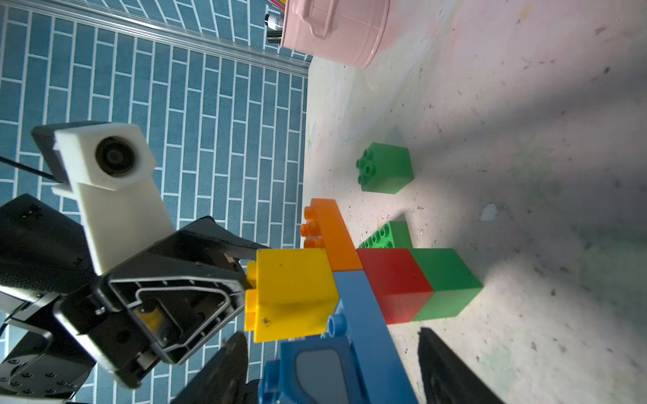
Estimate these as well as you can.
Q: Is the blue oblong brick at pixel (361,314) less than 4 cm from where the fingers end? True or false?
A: true
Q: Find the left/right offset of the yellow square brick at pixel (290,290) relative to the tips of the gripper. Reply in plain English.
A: My estimate is 1.8 cm left.
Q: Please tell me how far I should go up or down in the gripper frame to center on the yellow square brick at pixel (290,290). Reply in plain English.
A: Around 0.8 cm up, I think.
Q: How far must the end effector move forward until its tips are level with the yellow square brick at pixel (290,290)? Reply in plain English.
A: That'd be 1.7 cm.
